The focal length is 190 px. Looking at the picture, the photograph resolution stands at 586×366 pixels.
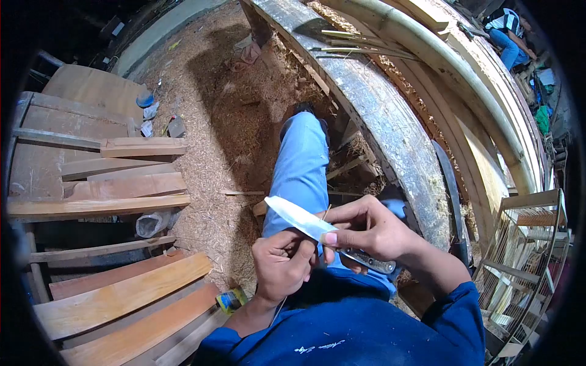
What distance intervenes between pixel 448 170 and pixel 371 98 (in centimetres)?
24.1

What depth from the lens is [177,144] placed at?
0.959 meters

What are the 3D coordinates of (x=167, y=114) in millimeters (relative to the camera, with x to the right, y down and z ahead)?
(-955, -539, 1104)

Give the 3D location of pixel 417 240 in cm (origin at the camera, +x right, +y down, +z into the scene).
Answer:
(16.8, 7.5, 20.6)

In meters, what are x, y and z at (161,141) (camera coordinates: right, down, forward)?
(-0.788, -0.265, 0.887)

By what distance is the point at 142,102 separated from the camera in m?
1.159

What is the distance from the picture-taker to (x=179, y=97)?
3.650 feet

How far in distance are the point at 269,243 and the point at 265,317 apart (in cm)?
15.7

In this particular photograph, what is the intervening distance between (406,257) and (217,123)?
111.2 cm

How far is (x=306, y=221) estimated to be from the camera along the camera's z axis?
225mm

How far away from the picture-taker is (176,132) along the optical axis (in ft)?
3.250

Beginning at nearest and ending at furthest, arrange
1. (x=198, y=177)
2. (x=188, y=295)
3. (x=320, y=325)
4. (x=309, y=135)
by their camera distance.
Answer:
(x=320, y=325) → (x=309, y=135) → (x=188, y=295) → (x=198, y=177)

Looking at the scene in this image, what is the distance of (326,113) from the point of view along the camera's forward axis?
878mm

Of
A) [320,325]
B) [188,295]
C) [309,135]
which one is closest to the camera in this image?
[320,325]

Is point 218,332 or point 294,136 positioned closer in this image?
point 218,332

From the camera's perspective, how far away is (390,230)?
0.642 feet

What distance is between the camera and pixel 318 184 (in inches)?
16.56

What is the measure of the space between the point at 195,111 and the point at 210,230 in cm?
78.1

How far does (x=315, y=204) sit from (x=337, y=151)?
0.487 meters

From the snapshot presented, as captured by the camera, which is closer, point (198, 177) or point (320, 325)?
point (320, 325)

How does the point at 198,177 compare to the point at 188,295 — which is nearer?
the point at 188,295

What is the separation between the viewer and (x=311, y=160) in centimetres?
41.3

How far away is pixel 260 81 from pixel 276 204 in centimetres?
105.5
